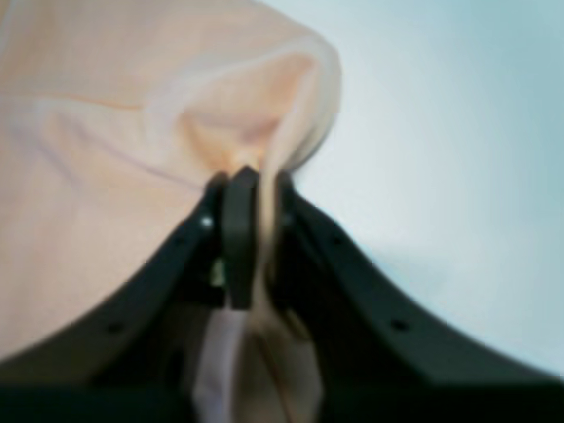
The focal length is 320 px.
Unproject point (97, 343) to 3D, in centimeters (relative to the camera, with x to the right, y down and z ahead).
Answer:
(-3.1, 2.2, 5.2)

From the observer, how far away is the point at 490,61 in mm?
147

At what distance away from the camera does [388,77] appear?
15.2 cm

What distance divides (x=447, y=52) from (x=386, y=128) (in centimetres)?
4.5

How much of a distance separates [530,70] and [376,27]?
6.8cm

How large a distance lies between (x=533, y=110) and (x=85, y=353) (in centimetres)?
17.5

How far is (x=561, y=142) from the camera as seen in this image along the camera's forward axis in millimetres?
136

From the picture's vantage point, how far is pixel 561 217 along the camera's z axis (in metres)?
0.130

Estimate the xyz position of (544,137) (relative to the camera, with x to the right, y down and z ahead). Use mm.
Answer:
(106, -30, 137)

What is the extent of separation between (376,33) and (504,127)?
0.235 feet

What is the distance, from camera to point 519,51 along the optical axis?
14.5 cm

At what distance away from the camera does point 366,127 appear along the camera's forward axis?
0.483ft

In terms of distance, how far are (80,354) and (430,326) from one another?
0.197 feet

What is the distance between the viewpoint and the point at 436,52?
0.495 ft

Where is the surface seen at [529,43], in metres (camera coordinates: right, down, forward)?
(0.107, -0.073, 0.146)

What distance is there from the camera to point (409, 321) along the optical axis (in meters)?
0.061

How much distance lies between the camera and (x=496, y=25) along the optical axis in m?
0.150

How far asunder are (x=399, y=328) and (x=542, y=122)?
0.129 metres
